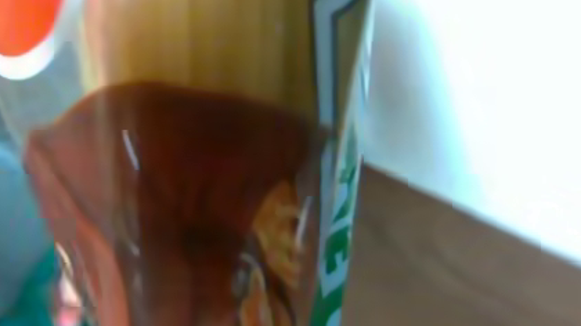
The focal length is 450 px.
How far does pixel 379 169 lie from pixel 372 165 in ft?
0.037

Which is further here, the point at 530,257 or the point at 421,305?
the point at 530,257

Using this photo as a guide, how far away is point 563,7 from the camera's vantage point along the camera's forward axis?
395 millimetres

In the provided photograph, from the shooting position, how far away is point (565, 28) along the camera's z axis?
41.0cm

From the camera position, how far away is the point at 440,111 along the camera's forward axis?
1.759 ft

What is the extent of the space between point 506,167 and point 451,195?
101 mm

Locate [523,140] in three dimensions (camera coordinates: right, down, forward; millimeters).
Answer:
(253, -25, 531)

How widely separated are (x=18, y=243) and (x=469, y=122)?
0.512 meters

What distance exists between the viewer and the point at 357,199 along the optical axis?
63.6 cm

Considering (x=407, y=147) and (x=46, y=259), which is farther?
(x=407, y=147)

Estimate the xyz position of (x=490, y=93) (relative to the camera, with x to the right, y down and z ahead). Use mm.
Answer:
(202, -72, 490)

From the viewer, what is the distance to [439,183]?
25.67 inches

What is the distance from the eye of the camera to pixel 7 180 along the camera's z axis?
1.525ft

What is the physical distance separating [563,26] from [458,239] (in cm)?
32.5

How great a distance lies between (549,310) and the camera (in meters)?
0.636

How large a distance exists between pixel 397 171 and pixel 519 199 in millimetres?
152

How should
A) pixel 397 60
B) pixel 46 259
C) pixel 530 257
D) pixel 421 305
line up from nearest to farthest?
1. pixel 46 259
2. pixel 397 60
3. pixel 421 305
4. pixel 530 257

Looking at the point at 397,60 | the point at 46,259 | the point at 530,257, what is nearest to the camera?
the point at 46,259

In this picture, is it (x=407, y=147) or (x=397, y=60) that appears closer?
(x=397, y=60)

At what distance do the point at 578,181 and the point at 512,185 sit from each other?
6.7 centimetres

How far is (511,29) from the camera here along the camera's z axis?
42.4 cm

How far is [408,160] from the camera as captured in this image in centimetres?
63.3

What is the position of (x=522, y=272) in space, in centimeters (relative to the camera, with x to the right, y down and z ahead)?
(30.7, 14.7, 65.1)
